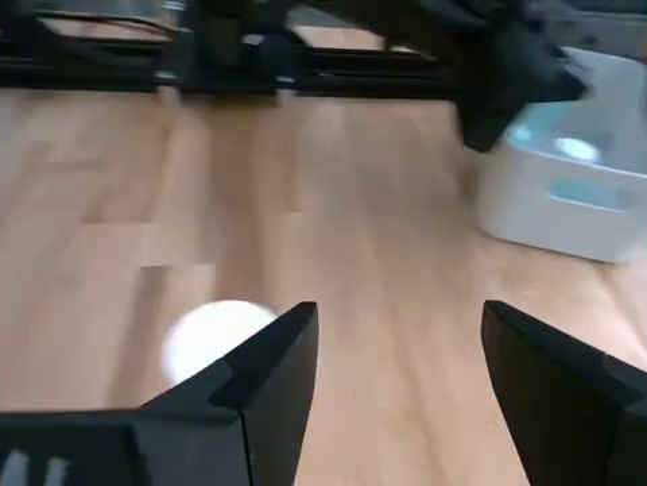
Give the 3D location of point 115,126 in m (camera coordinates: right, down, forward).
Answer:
(-0.176, -0.099, 0.390)

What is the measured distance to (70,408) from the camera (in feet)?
0.729

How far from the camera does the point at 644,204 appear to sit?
0.258 meters

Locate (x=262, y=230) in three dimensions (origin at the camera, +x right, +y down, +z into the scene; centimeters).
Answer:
(-4.2, -0.9, 31.2)

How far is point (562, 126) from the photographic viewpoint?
0.411 metres

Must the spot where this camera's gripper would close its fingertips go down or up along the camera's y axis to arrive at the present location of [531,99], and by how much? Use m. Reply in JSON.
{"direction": "up", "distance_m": 0.100}

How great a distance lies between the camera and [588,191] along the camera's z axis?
0.889 ft

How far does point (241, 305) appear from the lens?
18.9 cm

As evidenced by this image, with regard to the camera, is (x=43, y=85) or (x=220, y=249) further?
(x=43, y=85)

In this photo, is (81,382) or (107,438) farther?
(81,382)

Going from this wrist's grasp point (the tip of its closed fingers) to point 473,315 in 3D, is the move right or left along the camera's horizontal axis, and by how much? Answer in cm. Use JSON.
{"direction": "right", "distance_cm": 7.4}

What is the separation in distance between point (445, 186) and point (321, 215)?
0.110 meters

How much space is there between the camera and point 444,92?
462 mm

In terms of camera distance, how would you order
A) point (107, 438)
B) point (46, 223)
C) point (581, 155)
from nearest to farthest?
point (107, 438), point (581, 155), point (46, 223)

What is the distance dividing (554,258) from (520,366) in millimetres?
260

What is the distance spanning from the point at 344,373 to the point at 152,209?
18.1cm

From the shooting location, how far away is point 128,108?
41.1 cm

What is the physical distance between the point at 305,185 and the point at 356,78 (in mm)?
166

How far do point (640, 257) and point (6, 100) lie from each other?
1.780ft

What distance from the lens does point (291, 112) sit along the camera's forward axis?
425mm

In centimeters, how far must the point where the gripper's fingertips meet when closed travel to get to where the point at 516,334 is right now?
3.0

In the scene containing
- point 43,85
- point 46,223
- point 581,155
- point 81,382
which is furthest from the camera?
point 43,85

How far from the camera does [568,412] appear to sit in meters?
0.066

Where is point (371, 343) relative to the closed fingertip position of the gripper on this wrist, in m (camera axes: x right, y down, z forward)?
(0.007, 0.039, 0.145)

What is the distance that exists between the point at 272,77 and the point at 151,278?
0.772 feet

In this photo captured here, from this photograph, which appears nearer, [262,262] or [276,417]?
[276,417]

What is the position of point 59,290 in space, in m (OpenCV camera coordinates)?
(-0.152, 0.028, 0.270)
